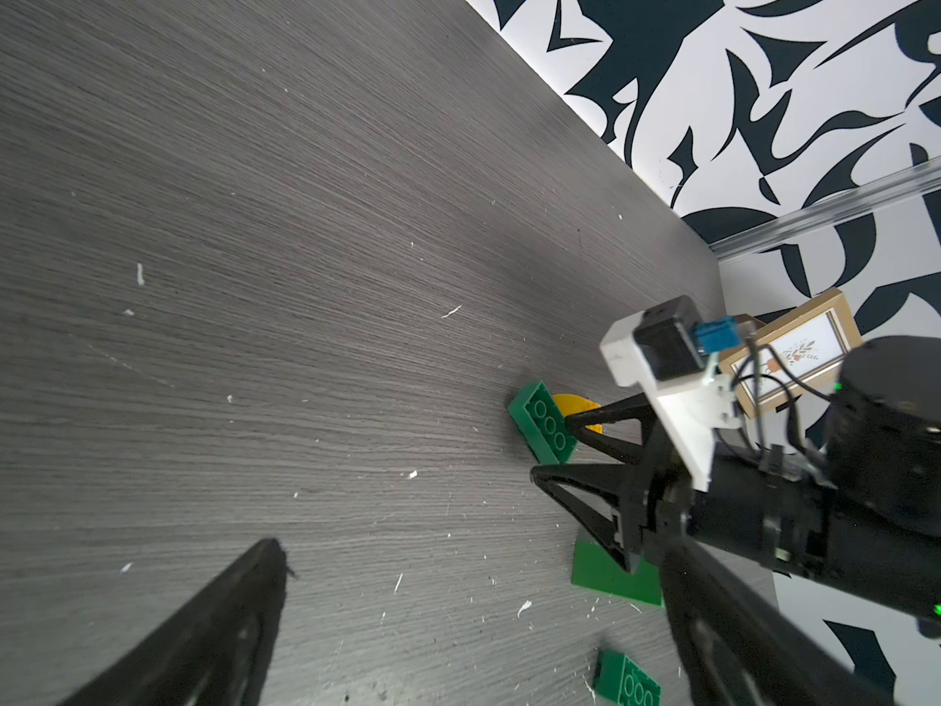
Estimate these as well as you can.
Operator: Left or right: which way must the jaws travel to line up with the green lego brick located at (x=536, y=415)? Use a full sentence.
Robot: The lateral correction needed for the green lego brick located at (x=536, y=415) is to the right.
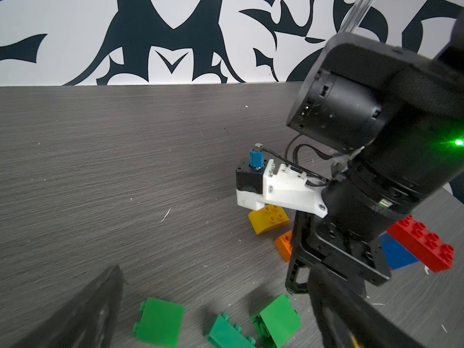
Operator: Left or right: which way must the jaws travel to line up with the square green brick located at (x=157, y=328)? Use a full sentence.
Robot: The lateral correction needed for the square green brick located at (x=157, y=328) is to the left.
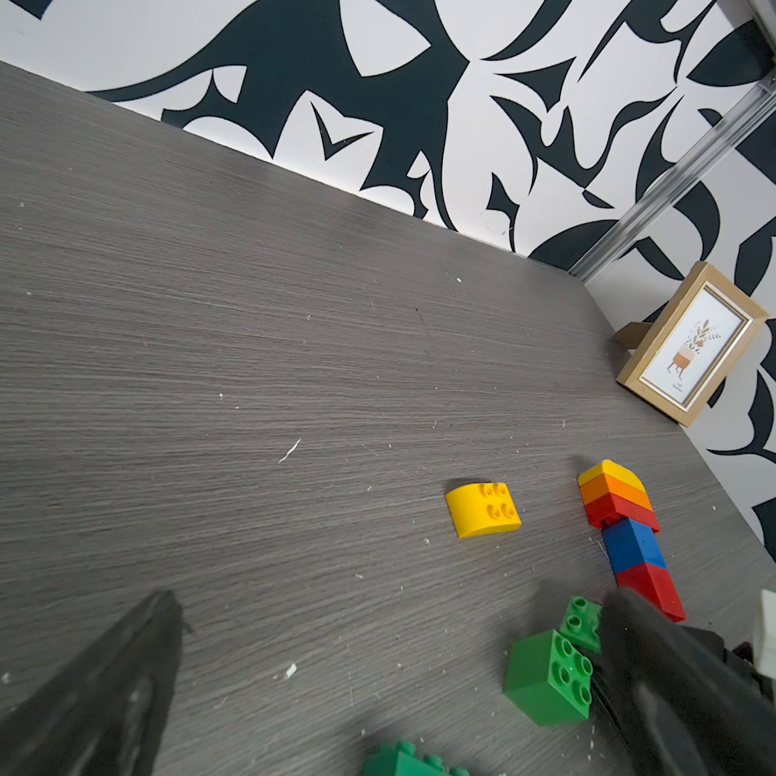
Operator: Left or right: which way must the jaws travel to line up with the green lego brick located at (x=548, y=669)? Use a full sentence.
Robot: The lateral correction needed for the green lego brick located at (x=548, y=669) is to the right.
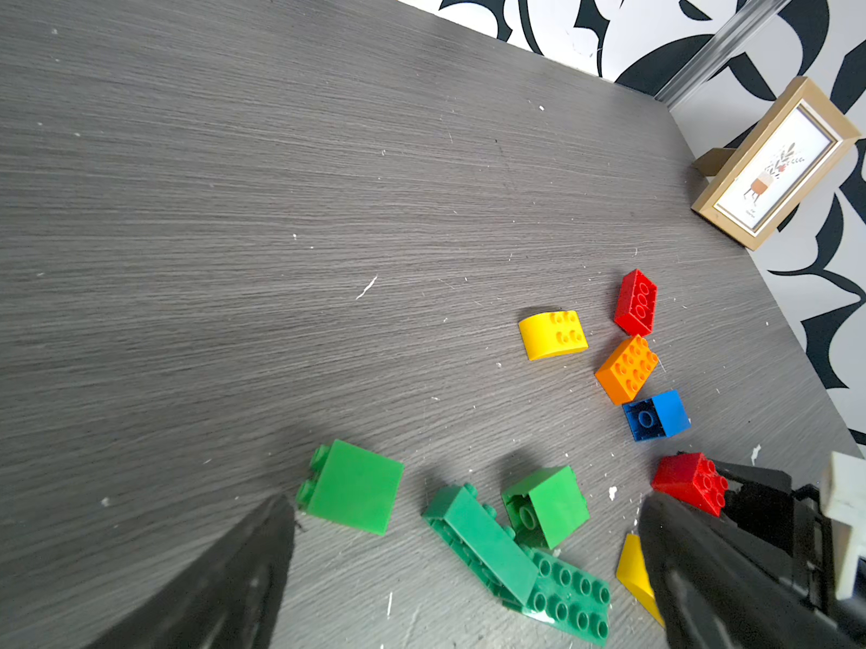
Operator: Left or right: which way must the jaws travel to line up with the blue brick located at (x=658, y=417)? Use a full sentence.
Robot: The lateral correction needed for the blue brick located at (x=658, y=417) is to the right.
